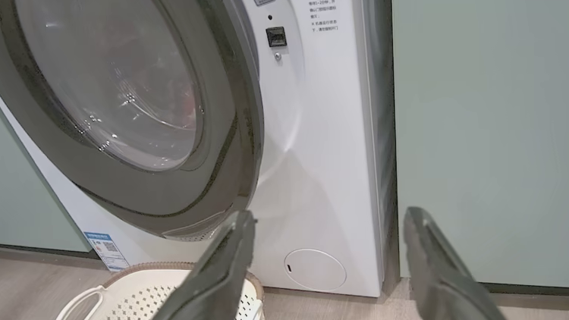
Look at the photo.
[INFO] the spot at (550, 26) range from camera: 13.2 in
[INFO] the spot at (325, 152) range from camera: 19.5 in
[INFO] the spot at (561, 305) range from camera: 22.5 in
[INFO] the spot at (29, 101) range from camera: 23.0 in
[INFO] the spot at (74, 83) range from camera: 22.7 in
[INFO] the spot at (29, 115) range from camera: 23.4 in
